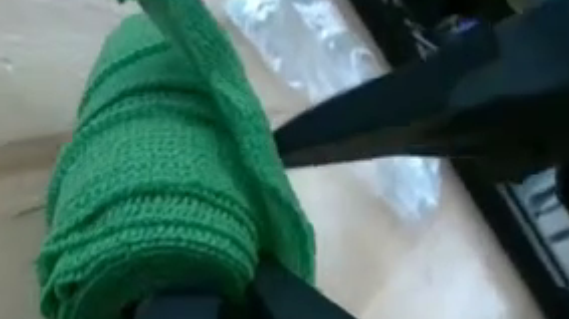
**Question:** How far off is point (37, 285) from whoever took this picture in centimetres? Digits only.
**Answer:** 12.7

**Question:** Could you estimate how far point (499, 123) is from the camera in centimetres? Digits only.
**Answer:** 14.0

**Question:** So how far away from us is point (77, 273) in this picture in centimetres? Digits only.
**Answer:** 8.7

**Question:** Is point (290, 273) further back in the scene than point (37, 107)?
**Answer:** No

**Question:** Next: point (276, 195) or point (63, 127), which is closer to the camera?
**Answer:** point (276, 195)

